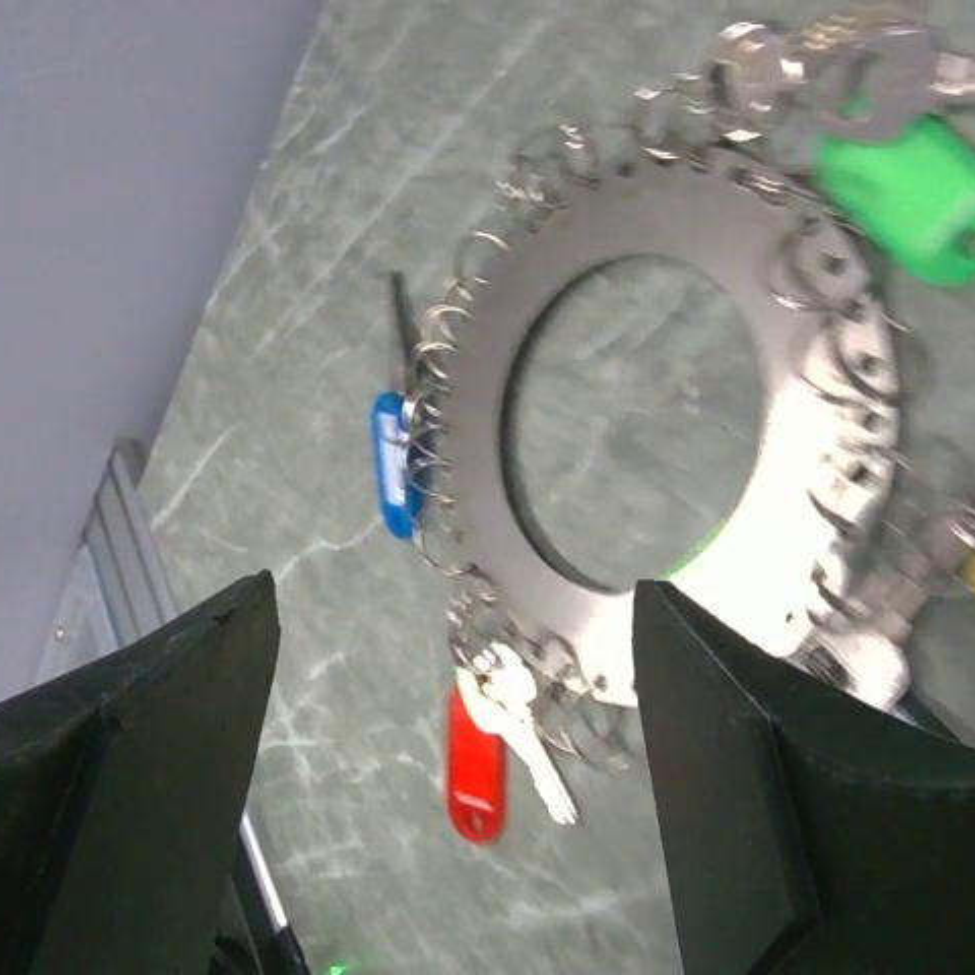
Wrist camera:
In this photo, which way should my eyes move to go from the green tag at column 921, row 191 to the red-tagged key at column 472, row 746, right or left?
left
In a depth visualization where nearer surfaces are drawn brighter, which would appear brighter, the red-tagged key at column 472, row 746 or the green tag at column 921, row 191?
the green tag
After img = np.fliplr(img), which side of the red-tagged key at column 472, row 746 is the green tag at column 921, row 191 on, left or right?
left
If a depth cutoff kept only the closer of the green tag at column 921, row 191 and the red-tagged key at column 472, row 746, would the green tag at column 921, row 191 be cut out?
no
